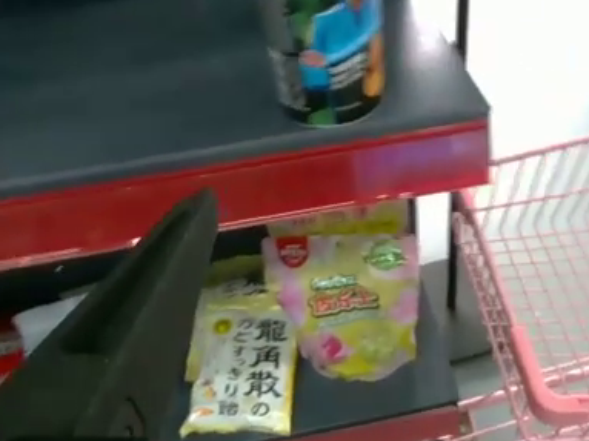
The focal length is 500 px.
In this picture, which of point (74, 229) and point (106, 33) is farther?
point (106, 33)

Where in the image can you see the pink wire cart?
(511, 341)

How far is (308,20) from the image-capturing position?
0.829 feet

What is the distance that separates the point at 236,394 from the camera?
0.632 metres

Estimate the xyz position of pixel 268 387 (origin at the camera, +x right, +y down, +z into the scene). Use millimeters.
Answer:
(-31, 206, 632)

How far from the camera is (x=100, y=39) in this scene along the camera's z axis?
1.541 ft

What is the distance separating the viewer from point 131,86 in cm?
38.7

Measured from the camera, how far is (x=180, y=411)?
652 millimetres

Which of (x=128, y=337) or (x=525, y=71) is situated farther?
(x=525, y=71)

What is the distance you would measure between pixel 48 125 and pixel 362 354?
0.406 metres

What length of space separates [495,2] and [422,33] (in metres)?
2.464

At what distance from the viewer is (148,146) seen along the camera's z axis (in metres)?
0.318

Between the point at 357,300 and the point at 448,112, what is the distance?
308mm

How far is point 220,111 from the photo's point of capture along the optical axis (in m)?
0.334

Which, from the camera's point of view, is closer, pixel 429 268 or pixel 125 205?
pixel 125 205

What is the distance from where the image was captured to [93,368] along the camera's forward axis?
78mm

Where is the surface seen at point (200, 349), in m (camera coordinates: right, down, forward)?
(-0.119, 0.168, 0.680)

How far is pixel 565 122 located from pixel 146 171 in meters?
1.933

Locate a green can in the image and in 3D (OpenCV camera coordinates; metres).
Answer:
(332, 33), at (0.020, -0.095, 0.257)
